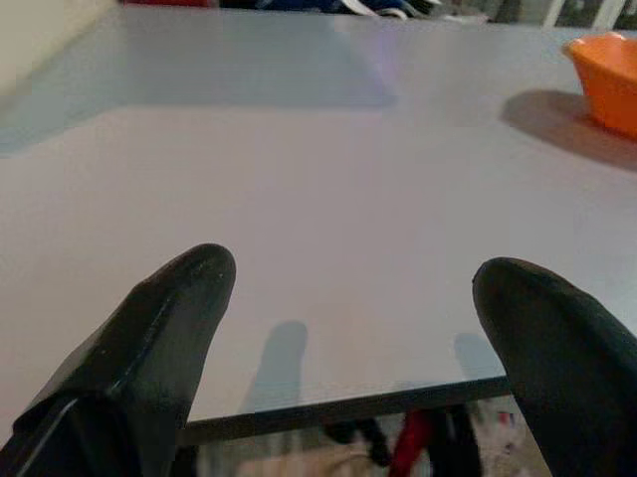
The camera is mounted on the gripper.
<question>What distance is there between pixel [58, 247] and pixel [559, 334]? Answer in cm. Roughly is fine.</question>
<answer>21 centimetres</answer>
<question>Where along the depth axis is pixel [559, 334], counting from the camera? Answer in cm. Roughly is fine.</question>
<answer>7 centimetres</answer>
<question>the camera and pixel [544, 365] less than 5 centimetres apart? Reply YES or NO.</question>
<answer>NO</answer>
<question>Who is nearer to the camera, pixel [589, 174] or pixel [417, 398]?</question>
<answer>Pixel [417, 398]</answer>
